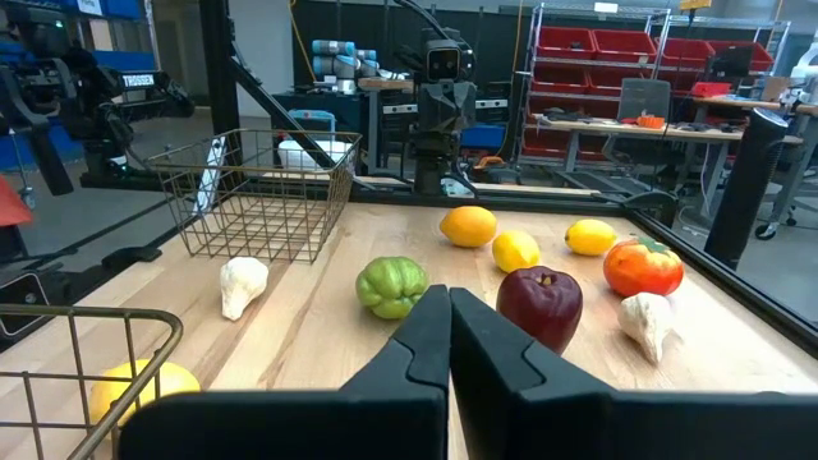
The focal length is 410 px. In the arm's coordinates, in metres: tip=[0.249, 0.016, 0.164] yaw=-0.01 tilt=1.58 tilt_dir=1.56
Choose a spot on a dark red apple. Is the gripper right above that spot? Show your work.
Dark red apple: at (541, 293)
Where the gripper would land: below the picture
Gap right in the picture ≈ 0.095 m
Gap up in the picture ≈ 0.198 m
Picture right, in the arm's axes = (cos(yaw), sin(yaw)) = (cos(-0.01), sin(-0.01)) = (1.000, -0.010)
Picture up, in the arm's axes = (-sin(yaw), cos(yaw)) = (0.010, 1.000)
Move = gap right * picture right + gap up * picture up = 0.095 * (1.000, -0.010) + 0.198 * (0.010, 1.000) = (0.097, 0.197) m
Goal = tip + move = (0.249, 0.016) + (0.097, 0.197) = (0.346, 0.213) m
Length of the move = sqrt(0.097^2 + 0.197^2) = 0.220 m
Lined up (within 0.02 m)? 0.220 >= 0.02, so no
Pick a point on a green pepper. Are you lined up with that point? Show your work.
Green pepper: at (393, 281)
Where the gripper would land: below the picture
Gap right in the picture ≈ -0.027 m
Gap up in the picture ≈ 0.252 m
Picture right, in the arm's axes = (cos(yaw), sin(yaw)) = (cos(-0.01), sin(-0.01)) = (1.000, -0.010)
Picture up, in the arm's axes = (-sin(yaw), cos(yaw)) = (0.010, 1.000)
Move = gap right * picture right + gap up * picture up = -0.027 * (1.000, -0.010) + 0.252 * (0.010, 1.000) = (-0.024, 0.252) m
Goal = tip + move = (0.249, 0.016) + (-0.024, 0.252) = (0.225, 0.268) m
Length of the move = sqrt((-0.024)^2 + 0.252^2) = 0.253 m
Lined up (within 0.02 m)? 0.253 >= 0.02, so no
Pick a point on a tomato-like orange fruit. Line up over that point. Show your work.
Tomato-like orange fruit: at (643, 266)
Where the gripper would land: below the picture
Gap right in the picture ≈ 0.246 m
Gap up in the picture ≈ 0.315 m
Picture right, in the arm's axes = (cos(yaw), sin(yaw)) = (cos(-0.01), sin(-0.01)) = (1.000, -0.010)
Picture up, in the arm's axes = (-sin(yaw), cos(yaw)) = (0.010, 1.000)
Move = gap right * picture right + gap up * picture up = 0.246 * (1.000, -0.010) + 0.315 * (0.010, 1.000) = (0.249, 0.313) m
Goal = tip + move = (0.249, 0.016) + (0.249, 0.313) = (0.498, 0.329) m
Length of the move = sqrt(0.249^2 + 0.313^2) = 0.400 m
Lined up to begin with (within 0.02 m)? 0.400 >= 0.02, so no
